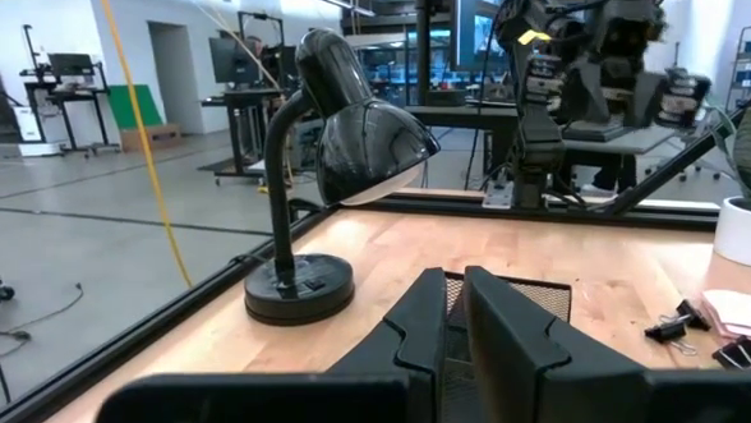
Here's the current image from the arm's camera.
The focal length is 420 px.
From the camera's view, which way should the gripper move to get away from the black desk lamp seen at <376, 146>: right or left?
Right

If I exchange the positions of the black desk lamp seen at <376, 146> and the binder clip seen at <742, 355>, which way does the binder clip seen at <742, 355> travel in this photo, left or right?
Left

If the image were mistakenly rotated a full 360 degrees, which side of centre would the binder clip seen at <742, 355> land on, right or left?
Right

